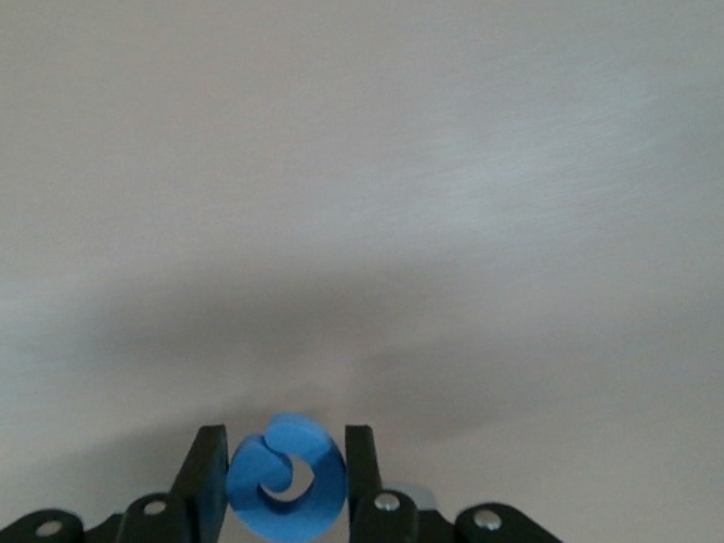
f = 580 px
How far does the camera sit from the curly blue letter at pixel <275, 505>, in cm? 15.1
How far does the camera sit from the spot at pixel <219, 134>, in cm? 19.9
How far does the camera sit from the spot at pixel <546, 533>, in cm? 10.9
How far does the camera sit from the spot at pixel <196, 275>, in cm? 20.1
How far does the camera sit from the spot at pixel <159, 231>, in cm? 20.1
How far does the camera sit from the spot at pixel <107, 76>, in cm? 19.9
